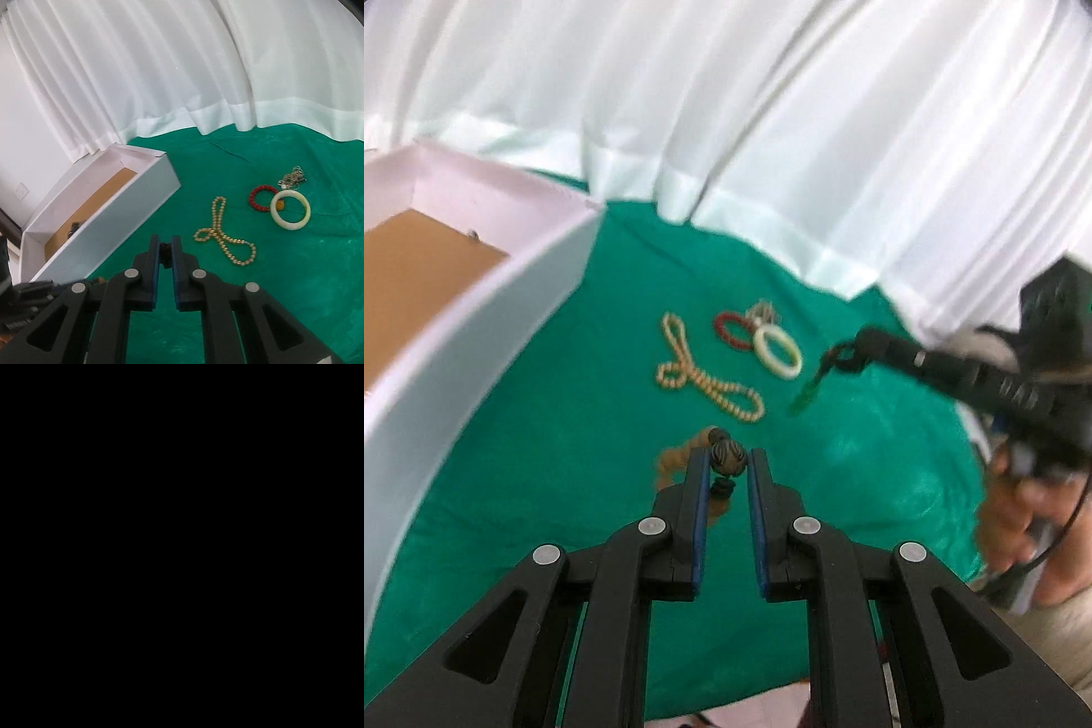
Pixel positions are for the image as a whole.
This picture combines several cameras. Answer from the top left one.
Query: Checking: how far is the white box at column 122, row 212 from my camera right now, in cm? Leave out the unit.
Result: 32.9
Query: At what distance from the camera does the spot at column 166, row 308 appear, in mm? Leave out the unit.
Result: 206
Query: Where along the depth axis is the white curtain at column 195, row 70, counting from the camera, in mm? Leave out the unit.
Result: 455
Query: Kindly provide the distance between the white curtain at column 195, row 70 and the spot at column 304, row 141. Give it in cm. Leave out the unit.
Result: 37.2
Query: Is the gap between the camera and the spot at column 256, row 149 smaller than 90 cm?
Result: yep
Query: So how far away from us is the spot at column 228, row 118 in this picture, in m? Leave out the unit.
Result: 0.545
